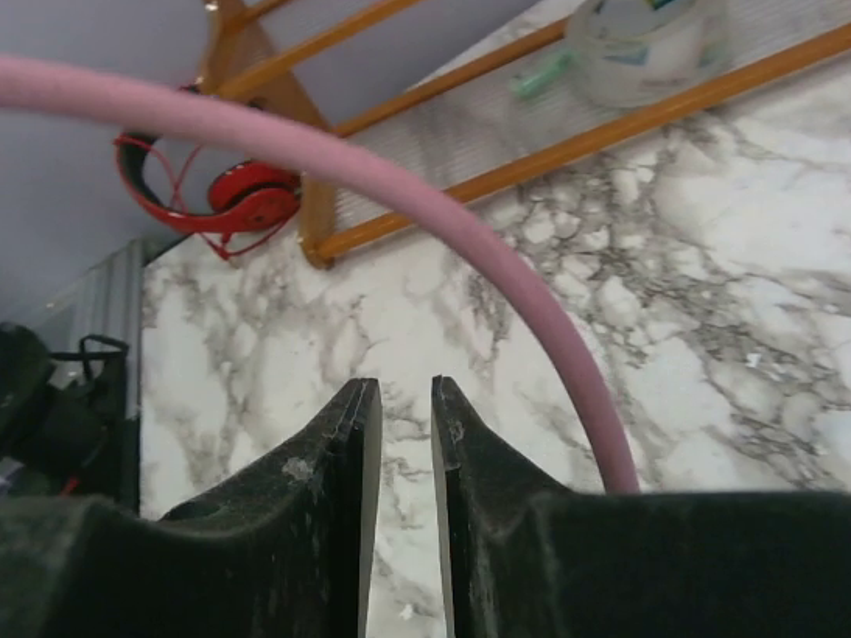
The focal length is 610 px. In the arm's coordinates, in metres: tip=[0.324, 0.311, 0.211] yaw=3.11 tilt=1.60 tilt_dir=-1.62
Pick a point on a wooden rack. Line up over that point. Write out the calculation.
Wooden rack: pixel (243, 69)
Where the gripper would land: (580, 608)
Gap right in the image ~ -0.160 m
Gap up in the image ~ 0.367 m
Image right, in the arm's axes = (cos(yaw), sin(yaw)) = (cos(3.11), sin(3.11)) = (-1.000, 0.032)
Image up, in the arm's axes = (-sin(yaw), cos(yaw)) = (-0.032, -1.000)
Move = gap right * image right + gap up * image up = -0.160 * (-1.000, 0.032) + 0.367 * (-0.032, -1.000) = (0.148, -0.372) m
Goal = tip + move = (0.324, 0.311) + (0.148, -0.372) = (0.472, -0.061) m
Length of the move = sqrt(0.148**2 + (-0.372)**2) = 0.400 m
Lined up to begin with (within 0.02 m)? 0.400 >= 0.02, so no
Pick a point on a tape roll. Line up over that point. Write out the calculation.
Tape roll: pixel (647, 38)
Where the gripper would land: (580, 608)
Gap right in the image ~ 0.124 m
Gap up in the image ~ 0.325 m
Image right, in the arm's axes = (cos(yaw), sin(yaw)) = (cos(3.11), sin(3.11)) = (-1.000, 0.032)
Image up, in the arm's axes = (-sin(yaw), cos(yaw)) = (-0.032, -1.000)
Move = gap right * image right + gap up * image up = 0.124 * (-1.000, 0.032) + 0.325 * (-0.032, -1.000) = (-0.134, -0.321) m
Goal = tip + move = (0.324, 0.311) + (-0.134, -0.321) = (0.190, -0.010) m
Length of the move = sqrt((-0.134)**2 + (-0.321)**2) = 0.348 m
Lined up to begin with (within 0.02 m)? 0.348 >= 0.02, so no
